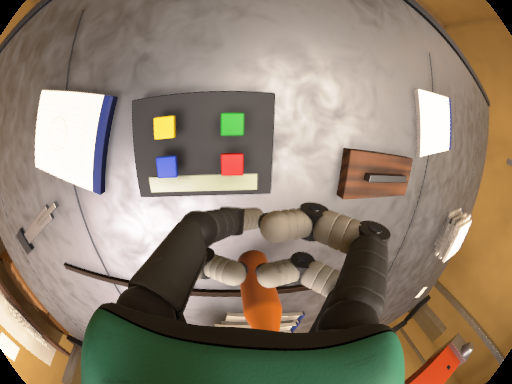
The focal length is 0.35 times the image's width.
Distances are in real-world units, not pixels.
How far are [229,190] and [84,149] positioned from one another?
23.8cm

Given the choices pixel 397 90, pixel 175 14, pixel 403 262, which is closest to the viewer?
pixel 175 14

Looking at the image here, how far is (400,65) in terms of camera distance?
0.696 ft

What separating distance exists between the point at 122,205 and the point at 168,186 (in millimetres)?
109

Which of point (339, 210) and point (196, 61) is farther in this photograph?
point (339, 210)

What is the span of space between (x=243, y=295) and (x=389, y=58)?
47.6 centimetres

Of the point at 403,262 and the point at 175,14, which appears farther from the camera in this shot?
the point at 403,262

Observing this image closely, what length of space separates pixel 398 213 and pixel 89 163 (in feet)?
2.025

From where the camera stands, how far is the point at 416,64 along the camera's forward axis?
211mm

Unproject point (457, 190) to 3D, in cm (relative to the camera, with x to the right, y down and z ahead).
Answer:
(79.0, -0.6, 38.7)

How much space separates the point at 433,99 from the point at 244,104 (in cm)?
44.0

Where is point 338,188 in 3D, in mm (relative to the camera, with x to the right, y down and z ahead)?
(136, -6, 276)

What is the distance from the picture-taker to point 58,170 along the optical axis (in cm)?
17.6

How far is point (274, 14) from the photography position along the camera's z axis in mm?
169

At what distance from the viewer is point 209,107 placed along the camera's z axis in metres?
0.189

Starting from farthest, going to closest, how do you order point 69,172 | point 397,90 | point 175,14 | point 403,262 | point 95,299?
point 403,262 > point 95,299 > point 397,90 > point 69,172 > point 175,14

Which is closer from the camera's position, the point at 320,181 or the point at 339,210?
the point at 320,181

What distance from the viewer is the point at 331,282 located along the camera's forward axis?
89 mm

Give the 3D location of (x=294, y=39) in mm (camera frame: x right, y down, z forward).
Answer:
(54, -216, 188)

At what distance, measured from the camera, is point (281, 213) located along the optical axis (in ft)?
0.286

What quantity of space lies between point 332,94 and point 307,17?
134mm

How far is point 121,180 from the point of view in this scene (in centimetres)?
22.1

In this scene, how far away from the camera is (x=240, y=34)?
17.7 cm
